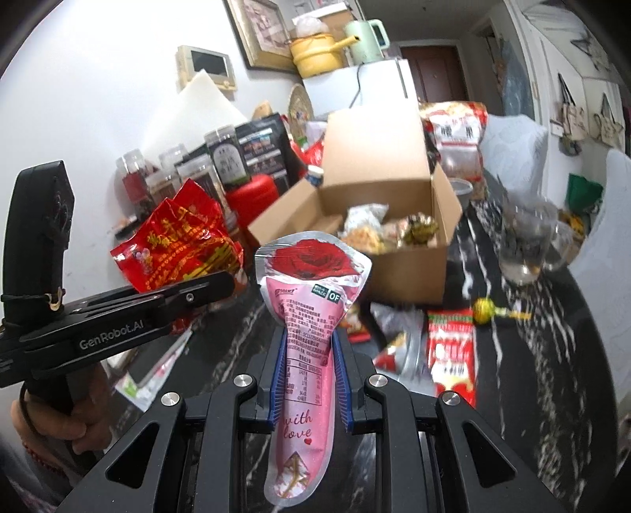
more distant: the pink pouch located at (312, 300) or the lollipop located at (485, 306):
The lollipop.
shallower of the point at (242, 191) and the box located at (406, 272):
The box located at (406, 272).
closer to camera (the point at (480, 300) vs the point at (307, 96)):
The point at (480, 300).
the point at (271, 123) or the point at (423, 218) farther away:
The point at (271, 123).
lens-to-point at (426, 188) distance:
40.4 centimetres.
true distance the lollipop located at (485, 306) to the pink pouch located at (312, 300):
22.0 centimetres.
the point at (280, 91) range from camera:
88.4 centimetres.
